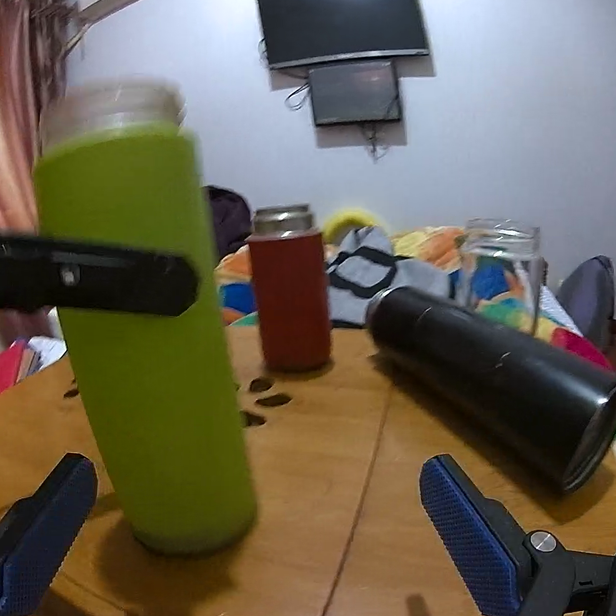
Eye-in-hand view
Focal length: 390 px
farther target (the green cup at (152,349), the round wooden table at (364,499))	The round wooden table
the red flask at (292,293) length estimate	0.13m
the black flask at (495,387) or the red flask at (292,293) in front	The black flask
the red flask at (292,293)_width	0.06m
